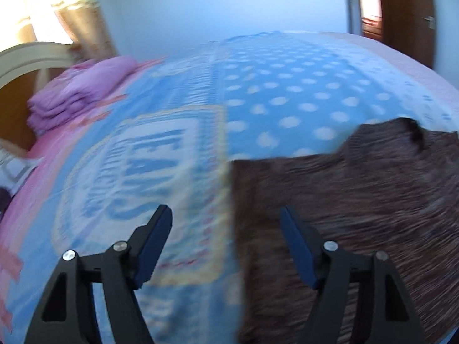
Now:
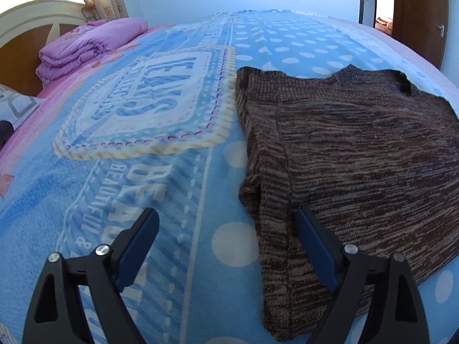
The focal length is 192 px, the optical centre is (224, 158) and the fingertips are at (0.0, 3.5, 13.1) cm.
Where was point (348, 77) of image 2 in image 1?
[358, 143]
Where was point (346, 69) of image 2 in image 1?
[355, 134]
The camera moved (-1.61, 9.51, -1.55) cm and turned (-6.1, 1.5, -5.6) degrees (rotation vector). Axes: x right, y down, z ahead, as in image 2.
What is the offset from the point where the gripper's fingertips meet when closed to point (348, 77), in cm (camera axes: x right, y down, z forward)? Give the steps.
Same point in image 1: (358, 143)
Lens distortion: too large to triangulate
Depth by eye ≈ 21.3 cm
Right of the camera ≈ 17.7 cm
Down from the camera ≈ -11.6 cm
From the fingertips = (right, down, depth) - fingertips = (17.7, -11.6, 21.3) - (0.0, 3.5, 13.1) = (17.7, -15.1, 8.2) cm
Between the fingers? no
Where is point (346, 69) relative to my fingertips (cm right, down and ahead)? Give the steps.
Same point in image 1: (355, 134)
Lens distortion: too large to triangulate
Depth by eye ≈ 21.4 cm
Right of the camera ≈ 17.7 cm
Down from the camera ≈ -12.9 cm
From the fingertips = (right, down, depth) - fingertips = (17.7, -12.9, 21.4) - (0.0, 3.5, 13.1) = (17.7, -16.4, 8.3) cm
Between the fingers? no
